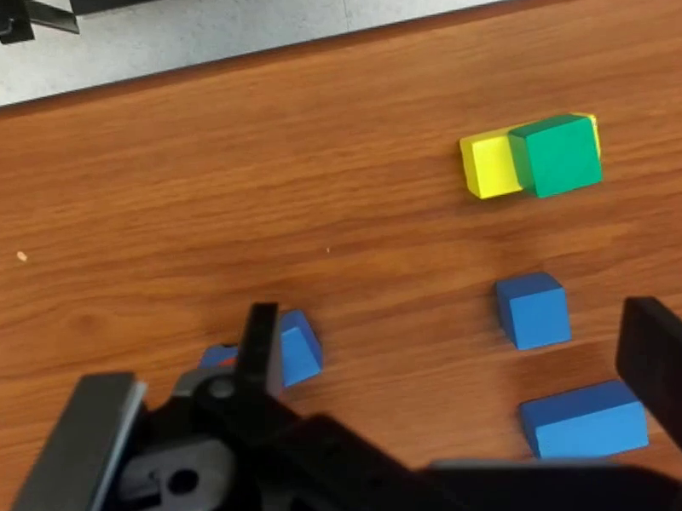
- I'd like the distance from the camera to the surface at 290,404.
- 36.9 cm
- Need depth of the surface at 191,33 from the camera.
- 101.5 cm
- What's the camera's distance to the surface at 25,235?
- 34.1 cm
- the depth at the surface at 77,240?
- 34.1 cm
- Along the viewing direction, how far away is the surface at 668,316?
- 14.4 cm
- What is the distance between the camera and the surface at 650,198?
- 33.6 cm
- Estimate the distance from the camera to the surface at 22,134.
- 32.9 cm
- I'd like to know the distance between the surface at 191,33 and the surface at 22,134.
- 75.2 cm
